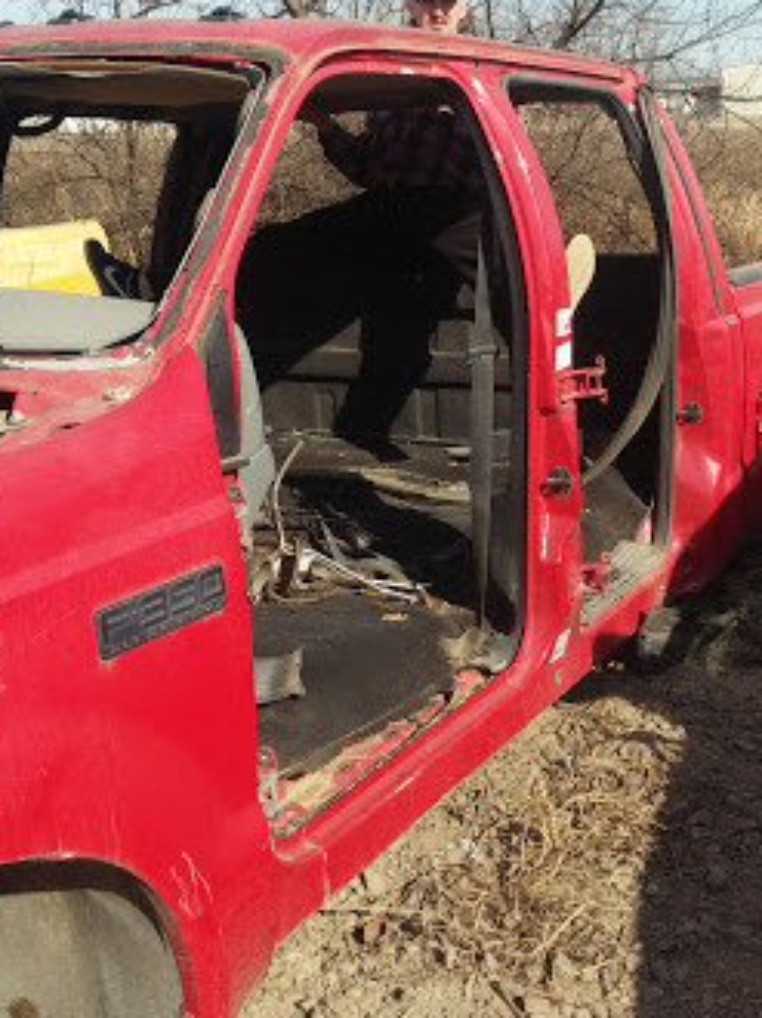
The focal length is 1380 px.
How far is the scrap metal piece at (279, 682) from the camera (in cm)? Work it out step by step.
Opposite edges: (301, 649), (258, 707)
Actual span ≈ 16.0 cm
Span in pixels = √((301 - 258)² + (707 - 649)²) = 72 px
Depth = focal length × actual span / span in pixels = 1380 × 16.0 / 72 = 306.7 cm
